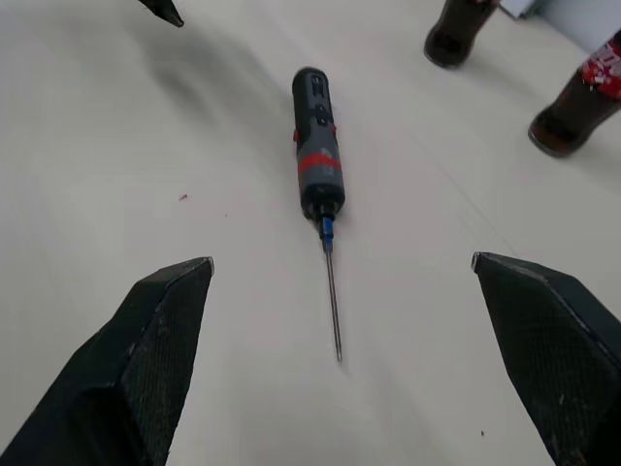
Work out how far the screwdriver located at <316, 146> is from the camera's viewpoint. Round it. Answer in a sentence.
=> The screwdriver located at <316, 146> lies at roughly 11 inches from the camera.
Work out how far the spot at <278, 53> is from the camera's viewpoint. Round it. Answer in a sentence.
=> The spot at <278, 53> lies at roughly 16 inches from the camera.
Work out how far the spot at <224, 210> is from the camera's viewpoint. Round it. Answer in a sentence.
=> The spot at <224, 210> lies at roughly 11 inches from the camera.
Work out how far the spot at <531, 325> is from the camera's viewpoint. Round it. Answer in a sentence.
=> The spot at <531, 325> lies at roughly 3 inches from the camera.
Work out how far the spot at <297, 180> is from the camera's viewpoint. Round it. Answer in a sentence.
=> The spot at <297, 180> lies at roughly 12 inches from the camera.
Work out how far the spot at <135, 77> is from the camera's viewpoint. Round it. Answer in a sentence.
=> The spot at <135, 77> lies at roughly 13 inches from the camera.
